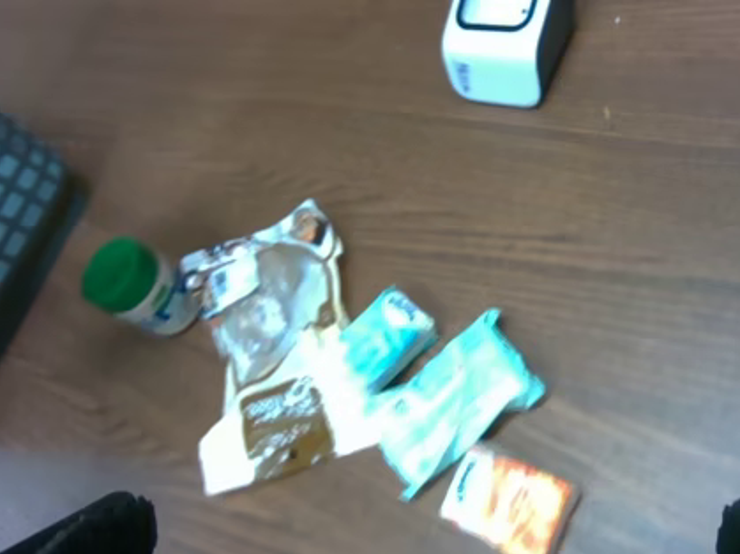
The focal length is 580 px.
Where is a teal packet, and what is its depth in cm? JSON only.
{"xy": [435, 415], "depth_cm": 40.0}
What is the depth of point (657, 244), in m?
0.412
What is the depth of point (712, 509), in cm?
33.7
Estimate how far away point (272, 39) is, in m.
0.690
